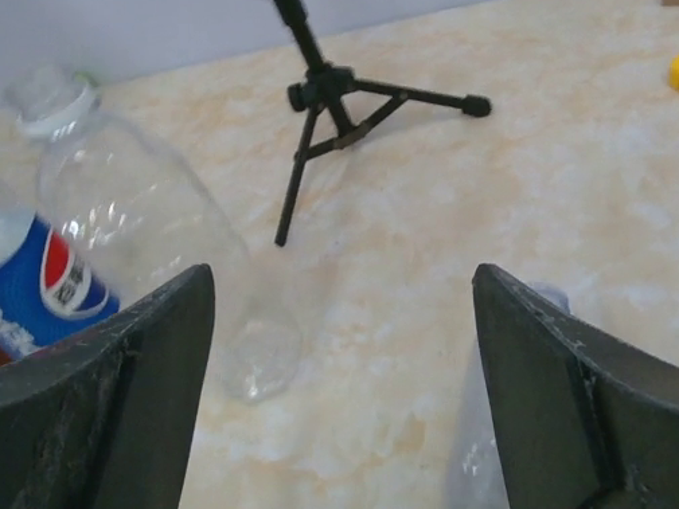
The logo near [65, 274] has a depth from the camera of 30 centimetres.
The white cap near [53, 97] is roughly 3 centimetres across.
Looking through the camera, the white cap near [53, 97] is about 21 centimetres away.
